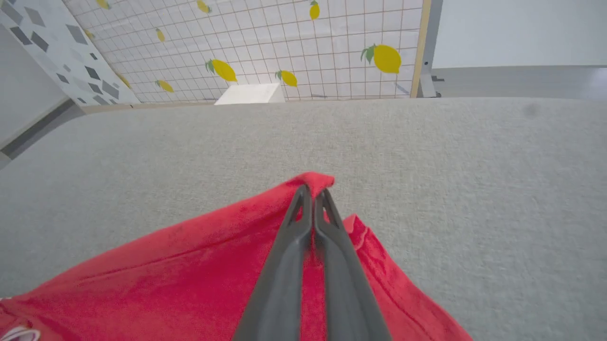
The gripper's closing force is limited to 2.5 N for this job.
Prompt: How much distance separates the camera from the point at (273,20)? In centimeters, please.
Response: 72

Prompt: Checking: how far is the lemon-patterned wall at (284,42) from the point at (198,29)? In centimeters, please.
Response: 32

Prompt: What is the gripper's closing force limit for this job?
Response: The closing force limit is 2.5 N.

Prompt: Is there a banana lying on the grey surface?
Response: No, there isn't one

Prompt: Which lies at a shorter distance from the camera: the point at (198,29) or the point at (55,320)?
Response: point at (55,320)

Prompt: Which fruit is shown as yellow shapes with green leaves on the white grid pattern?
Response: Lemon

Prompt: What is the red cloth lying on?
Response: A grey surface

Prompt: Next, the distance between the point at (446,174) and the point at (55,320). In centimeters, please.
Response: 33

